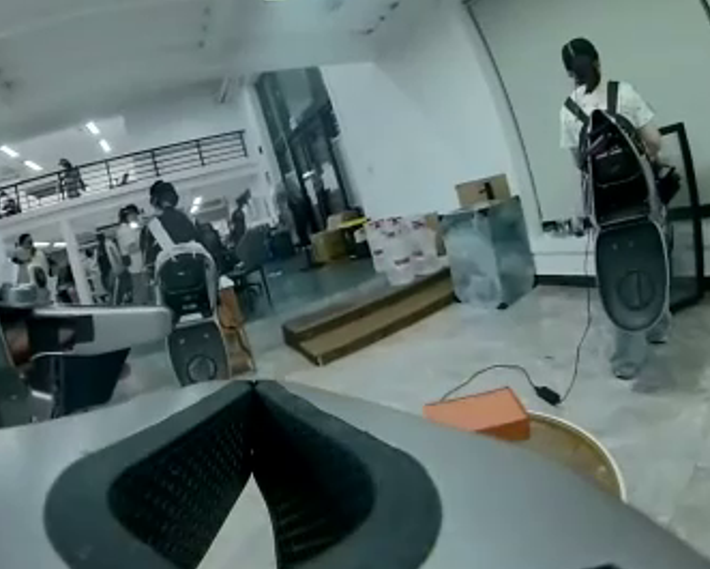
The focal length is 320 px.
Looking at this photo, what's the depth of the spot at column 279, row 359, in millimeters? 2793 mm
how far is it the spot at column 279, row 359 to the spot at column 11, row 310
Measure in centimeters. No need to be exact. 277 cm
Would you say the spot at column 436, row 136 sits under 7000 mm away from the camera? Yes
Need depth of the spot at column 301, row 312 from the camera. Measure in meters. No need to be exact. 3.16 m
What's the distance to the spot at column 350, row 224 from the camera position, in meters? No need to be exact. 4.91 m
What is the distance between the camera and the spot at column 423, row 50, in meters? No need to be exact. 2.92 m
